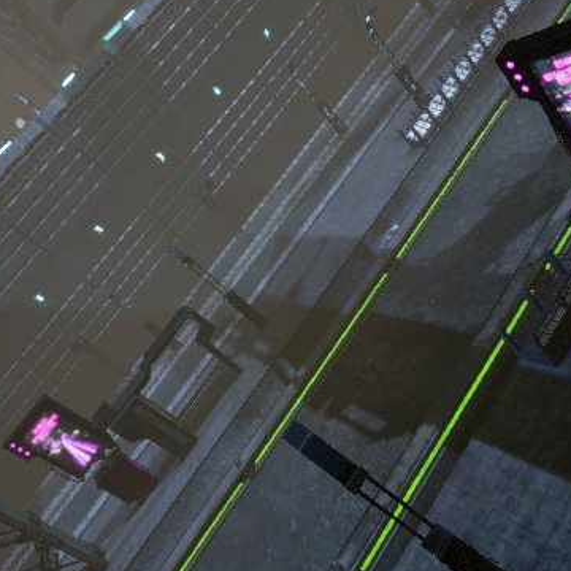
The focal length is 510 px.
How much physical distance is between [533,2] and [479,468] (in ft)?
81.0

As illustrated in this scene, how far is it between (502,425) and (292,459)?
324 inches

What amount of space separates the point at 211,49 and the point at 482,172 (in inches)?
821

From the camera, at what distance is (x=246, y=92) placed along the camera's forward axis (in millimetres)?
34760

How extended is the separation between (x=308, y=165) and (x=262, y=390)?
18.2 m

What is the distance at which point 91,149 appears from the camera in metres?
30.4

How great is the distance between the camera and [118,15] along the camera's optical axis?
139 ft

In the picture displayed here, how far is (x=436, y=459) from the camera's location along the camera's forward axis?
13.9 meters

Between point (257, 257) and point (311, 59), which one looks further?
point (311, 59)

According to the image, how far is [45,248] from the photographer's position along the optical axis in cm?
2980

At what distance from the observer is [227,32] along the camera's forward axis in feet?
111

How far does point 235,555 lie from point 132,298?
1933 cm

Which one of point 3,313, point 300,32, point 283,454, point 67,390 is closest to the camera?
point 283,454

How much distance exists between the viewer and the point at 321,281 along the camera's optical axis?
2270 centimetres

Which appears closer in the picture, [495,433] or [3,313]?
[495,433]

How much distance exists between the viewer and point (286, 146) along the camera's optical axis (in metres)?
36.8

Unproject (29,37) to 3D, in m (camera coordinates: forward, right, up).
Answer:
(41.65, -21.66, 20.92)

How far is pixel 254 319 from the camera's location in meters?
23.0

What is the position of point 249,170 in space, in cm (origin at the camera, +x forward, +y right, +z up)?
(3565, -260, 812)

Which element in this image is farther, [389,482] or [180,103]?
[180,103]

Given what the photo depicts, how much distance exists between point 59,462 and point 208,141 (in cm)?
2221

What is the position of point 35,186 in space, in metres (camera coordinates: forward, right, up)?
(29.19, -14.76, 5.84)

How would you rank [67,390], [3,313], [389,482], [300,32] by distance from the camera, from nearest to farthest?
[389,482], [3,313], [67,390], [300,32]
